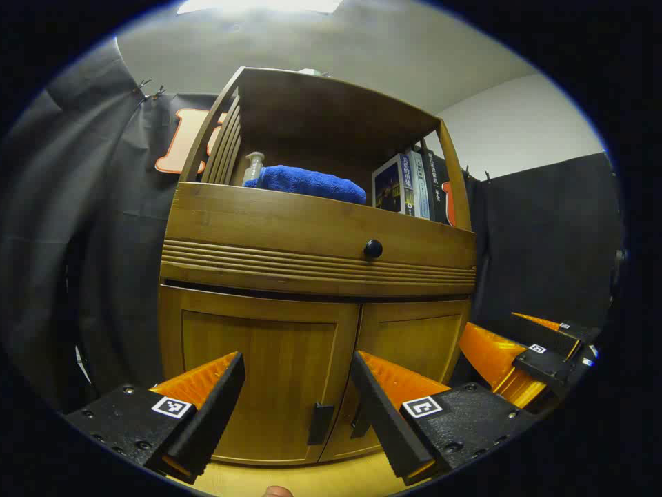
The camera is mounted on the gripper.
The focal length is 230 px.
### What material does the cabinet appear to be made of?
Brown wood

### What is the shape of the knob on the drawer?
The knob is round.

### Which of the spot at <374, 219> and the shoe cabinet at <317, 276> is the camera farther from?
The spot at <374, 219>.

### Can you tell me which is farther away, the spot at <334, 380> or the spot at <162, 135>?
The spot at <162, 135>.

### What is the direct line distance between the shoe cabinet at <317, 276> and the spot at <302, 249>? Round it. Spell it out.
Four centimetres.

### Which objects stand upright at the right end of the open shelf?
Several books

